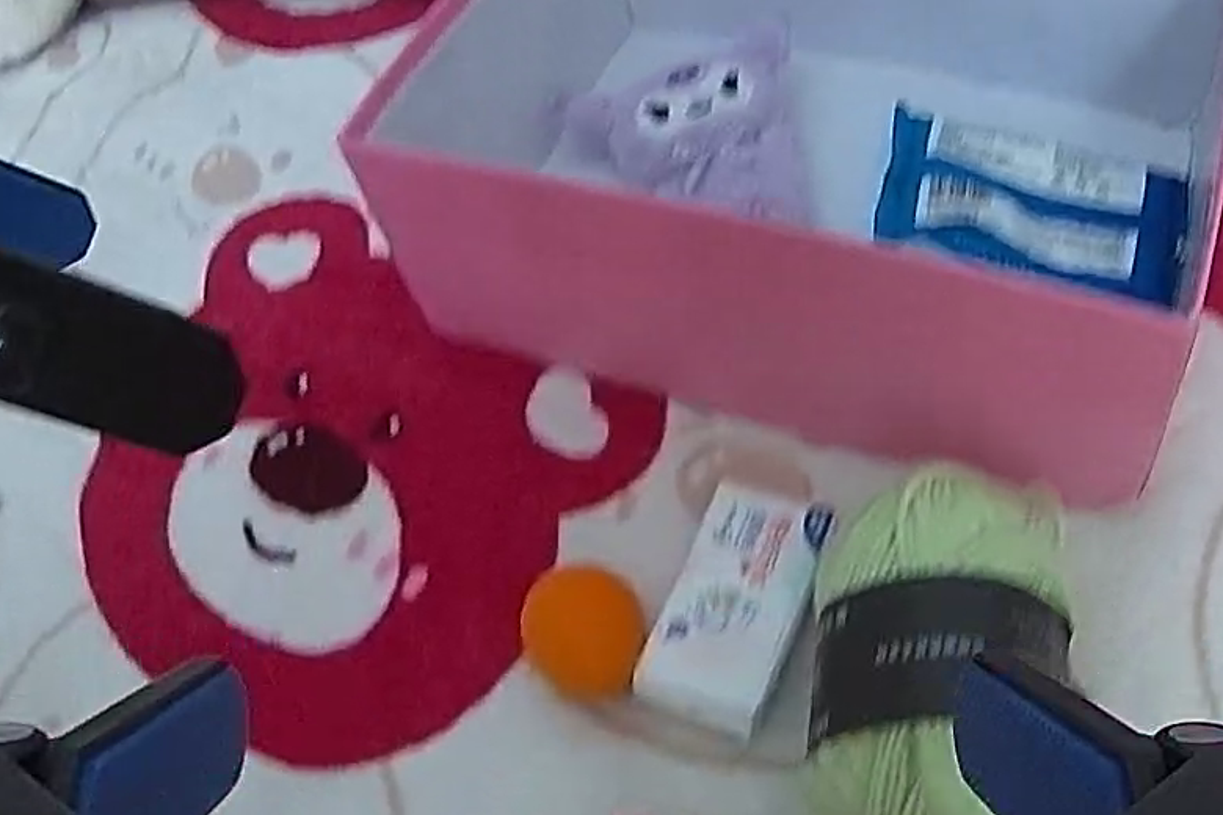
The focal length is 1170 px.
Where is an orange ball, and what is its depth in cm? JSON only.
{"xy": [587, 630], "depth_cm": 35.9}
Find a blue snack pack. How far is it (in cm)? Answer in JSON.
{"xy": [1034, 207], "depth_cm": 42.3}
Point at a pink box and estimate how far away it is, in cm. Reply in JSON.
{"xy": [767, 325], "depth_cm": 36.7}
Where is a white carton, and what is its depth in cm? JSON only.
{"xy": [736, 599], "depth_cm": 36.7}
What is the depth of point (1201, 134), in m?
0.404
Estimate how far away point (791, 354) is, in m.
0.375
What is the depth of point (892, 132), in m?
0.487
